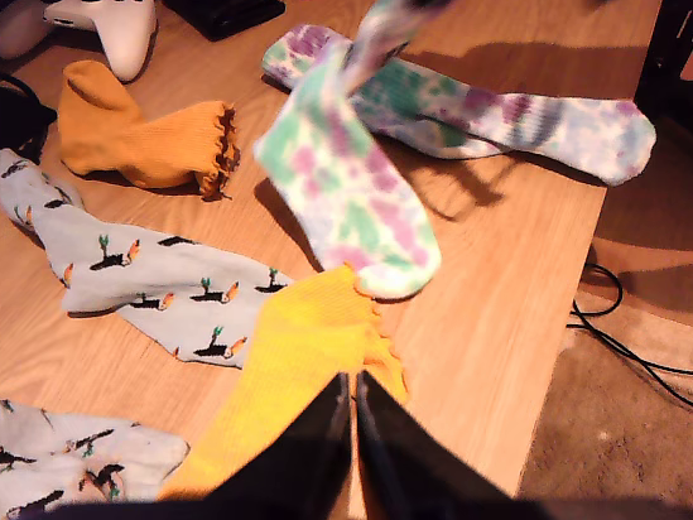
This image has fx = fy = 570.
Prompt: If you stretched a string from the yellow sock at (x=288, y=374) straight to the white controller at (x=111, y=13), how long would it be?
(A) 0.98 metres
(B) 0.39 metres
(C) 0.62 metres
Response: B

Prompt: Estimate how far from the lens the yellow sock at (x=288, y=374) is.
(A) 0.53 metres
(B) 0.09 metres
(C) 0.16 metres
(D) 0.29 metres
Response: D

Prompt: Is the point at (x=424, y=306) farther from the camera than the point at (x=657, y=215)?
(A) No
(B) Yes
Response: A

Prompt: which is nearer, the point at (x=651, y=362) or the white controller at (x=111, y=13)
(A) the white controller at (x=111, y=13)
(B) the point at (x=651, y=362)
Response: A

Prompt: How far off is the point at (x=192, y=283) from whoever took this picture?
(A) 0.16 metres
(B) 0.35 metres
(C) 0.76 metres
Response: B

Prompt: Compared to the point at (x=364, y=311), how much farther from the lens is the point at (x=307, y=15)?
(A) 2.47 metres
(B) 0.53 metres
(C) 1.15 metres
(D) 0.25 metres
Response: D

